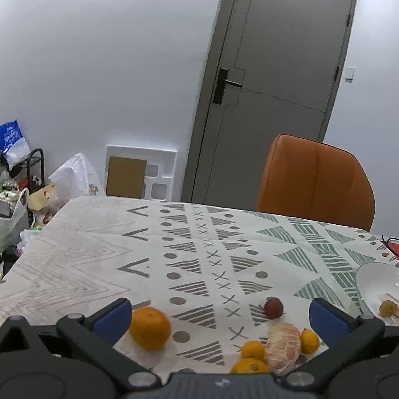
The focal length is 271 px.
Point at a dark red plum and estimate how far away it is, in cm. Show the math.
Location: (273, 307)
Opposite edges: (273, 296), (273, 319)
Size in the image = 319 − 296 = 23 px
True size ≈ 2.7 cm
Depth = focal length × true size / size in the image = 271 × 2.7 / 23 = 31.8 cm
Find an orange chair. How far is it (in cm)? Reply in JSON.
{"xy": [316, 183], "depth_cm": 86.4}
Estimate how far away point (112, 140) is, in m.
1.535
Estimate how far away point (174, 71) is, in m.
1.382
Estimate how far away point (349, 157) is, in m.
0.872
